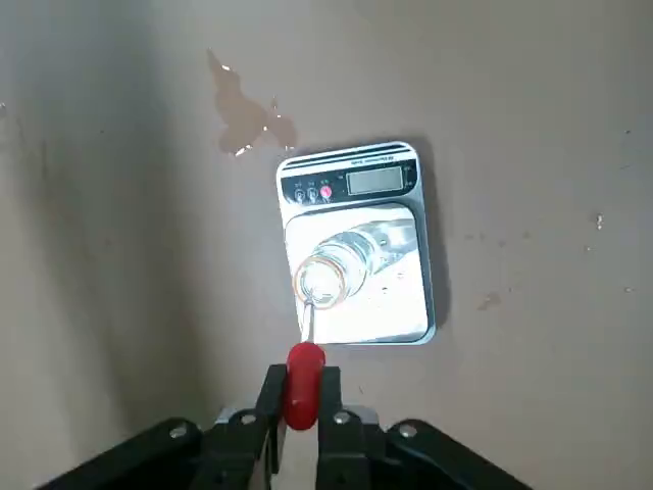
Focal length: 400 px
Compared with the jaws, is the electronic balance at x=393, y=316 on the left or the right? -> Right
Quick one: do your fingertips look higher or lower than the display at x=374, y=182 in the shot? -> Lower
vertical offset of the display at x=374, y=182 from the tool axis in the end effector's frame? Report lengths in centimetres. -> 9.0 centimetres up
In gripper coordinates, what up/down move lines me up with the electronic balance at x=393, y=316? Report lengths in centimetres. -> 4.3 centimetres down
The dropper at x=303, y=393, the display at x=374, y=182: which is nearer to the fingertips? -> The dropper
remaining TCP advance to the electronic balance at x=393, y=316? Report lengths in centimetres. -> 23.8 centimetres
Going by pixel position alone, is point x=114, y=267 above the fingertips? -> Yes
